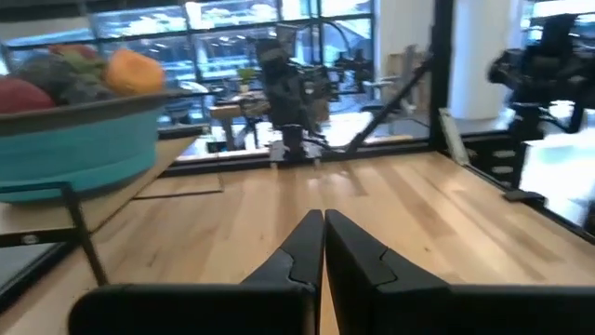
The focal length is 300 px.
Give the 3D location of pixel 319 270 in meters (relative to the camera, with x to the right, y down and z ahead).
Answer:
(0.004, 0.021, 0.063)

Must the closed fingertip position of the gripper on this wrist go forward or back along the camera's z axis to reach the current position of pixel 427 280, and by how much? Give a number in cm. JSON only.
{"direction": "back", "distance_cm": 5.1}

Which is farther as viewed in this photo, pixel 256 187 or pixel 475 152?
pixel 475 152

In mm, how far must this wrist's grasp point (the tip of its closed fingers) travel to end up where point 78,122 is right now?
218

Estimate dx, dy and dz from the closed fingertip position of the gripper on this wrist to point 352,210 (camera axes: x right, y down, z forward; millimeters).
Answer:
(81, 50, 409)

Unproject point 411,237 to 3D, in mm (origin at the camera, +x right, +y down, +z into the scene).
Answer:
(159, 95, 426)

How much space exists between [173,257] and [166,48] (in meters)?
4.460

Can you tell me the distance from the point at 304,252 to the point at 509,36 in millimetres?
4910

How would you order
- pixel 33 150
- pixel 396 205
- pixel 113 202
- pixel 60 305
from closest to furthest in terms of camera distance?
1. pixel 33 150
2. pixel 113 202
3. pixel 60 305
4. pixel 396 205

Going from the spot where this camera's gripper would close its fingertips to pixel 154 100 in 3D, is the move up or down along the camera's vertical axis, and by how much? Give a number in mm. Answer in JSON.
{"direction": "up", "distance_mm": 82}

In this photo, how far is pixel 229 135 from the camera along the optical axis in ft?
6.850

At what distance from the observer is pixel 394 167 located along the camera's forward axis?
69.6 centimetres

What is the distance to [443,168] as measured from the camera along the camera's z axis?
25.82 inches

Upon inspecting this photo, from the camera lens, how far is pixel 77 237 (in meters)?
0.222

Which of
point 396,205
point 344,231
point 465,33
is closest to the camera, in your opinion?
point 344,231

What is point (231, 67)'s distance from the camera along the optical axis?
4201 millimetres

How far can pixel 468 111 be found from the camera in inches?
162.51

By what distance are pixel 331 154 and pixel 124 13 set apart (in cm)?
467.4

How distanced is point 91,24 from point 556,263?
5.442m

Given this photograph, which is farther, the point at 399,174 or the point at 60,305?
the point at 399,174

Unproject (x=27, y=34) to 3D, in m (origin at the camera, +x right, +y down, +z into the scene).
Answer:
(-3.865, -1.929, 4.245)

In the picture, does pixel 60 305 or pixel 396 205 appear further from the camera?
pixel 396 205

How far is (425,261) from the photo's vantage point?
14.80 inches

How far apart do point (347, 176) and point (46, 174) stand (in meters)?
0.526

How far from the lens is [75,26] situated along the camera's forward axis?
419.8 cm

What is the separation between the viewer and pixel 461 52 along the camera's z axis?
12.764 ft

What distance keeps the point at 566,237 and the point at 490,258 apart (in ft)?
0.394
